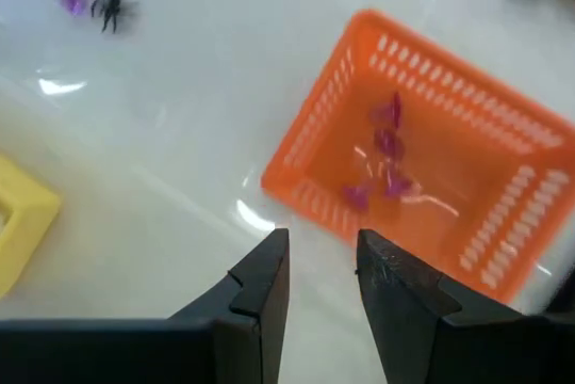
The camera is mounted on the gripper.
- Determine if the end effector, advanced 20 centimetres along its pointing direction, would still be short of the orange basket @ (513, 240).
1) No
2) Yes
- 1
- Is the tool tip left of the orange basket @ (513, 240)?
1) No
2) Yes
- 2
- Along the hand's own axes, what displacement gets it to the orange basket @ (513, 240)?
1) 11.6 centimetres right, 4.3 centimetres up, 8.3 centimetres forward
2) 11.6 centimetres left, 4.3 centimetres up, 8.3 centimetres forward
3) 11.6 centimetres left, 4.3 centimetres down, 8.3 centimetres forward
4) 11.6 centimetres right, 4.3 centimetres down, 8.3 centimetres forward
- 4
